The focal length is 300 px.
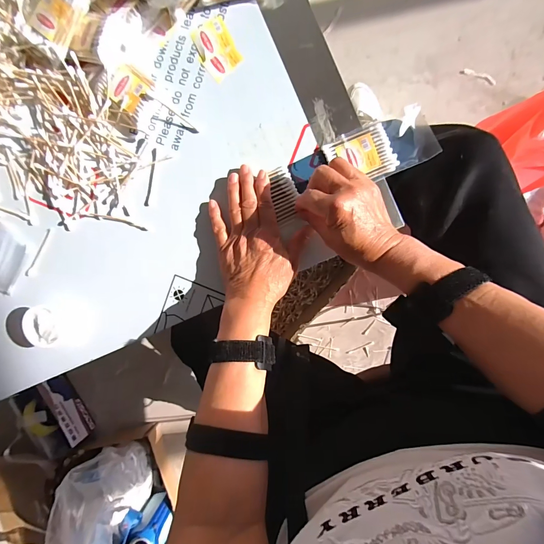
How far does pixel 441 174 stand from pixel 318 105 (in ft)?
0.56

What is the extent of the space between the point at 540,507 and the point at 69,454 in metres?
1.00

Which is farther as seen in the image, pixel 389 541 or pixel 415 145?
pixel 415 145

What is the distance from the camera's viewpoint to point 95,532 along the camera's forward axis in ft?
2.38

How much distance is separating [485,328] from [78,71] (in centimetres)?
51.2

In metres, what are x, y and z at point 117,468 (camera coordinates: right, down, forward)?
(-0.378, 0.483, 0.747)

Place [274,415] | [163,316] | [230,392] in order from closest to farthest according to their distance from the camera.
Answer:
1. [230,392]
2. [274,415]
3. [163,316]

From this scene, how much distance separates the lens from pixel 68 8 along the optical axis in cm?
34.1

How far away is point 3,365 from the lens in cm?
42.4

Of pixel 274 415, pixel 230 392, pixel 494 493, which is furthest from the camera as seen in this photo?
pixel 274 415

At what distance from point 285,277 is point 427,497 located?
23.2 centimetres

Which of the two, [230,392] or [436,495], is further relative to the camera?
[230,392]

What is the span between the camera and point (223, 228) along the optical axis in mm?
371

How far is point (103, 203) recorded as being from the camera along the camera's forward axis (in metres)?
0.39

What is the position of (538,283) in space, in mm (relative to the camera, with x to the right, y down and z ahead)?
(271, 12, 310)

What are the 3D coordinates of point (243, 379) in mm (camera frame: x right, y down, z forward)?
(-28, 104, 295)

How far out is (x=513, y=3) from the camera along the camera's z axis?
758 millimetres

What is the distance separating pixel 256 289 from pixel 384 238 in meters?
0.15

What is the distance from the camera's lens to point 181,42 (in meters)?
0.37

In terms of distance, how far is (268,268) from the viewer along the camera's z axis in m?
0.35

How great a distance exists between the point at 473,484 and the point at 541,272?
256 millimetres

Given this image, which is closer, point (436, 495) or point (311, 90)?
point (436, 495)

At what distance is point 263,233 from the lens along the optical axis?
35.9 centimetres
